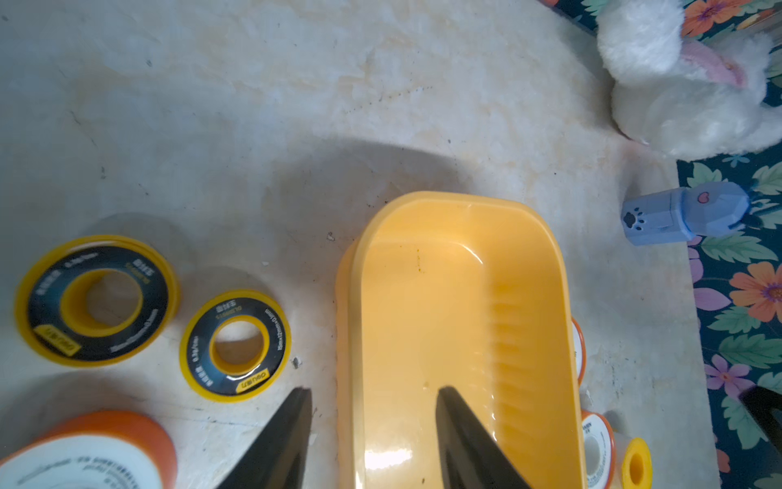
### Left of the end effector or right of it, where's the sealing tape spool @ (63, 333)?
Left.

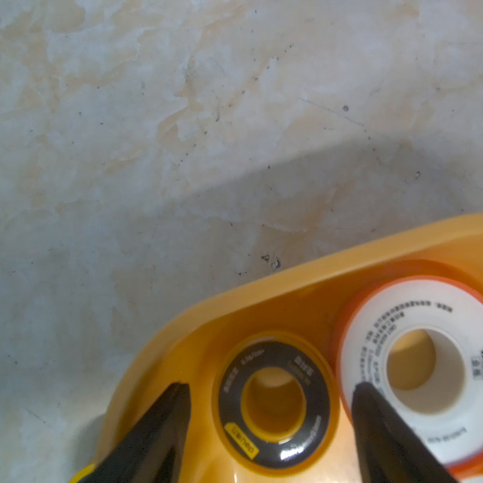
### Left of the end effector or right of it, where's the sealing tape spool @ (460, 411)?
Right.

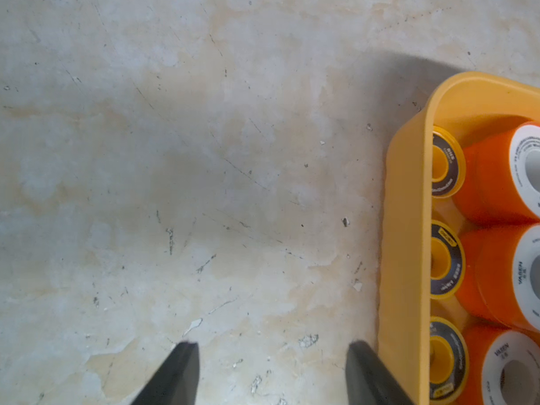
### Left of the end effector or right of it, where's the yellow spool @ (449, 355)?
Right.

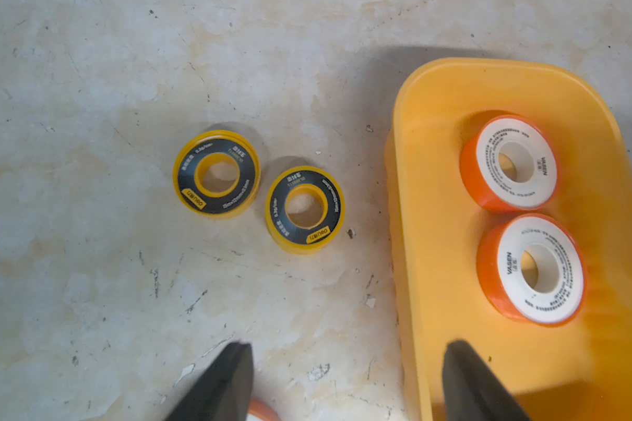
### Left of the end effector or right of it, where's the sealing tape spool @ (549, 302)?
Right.

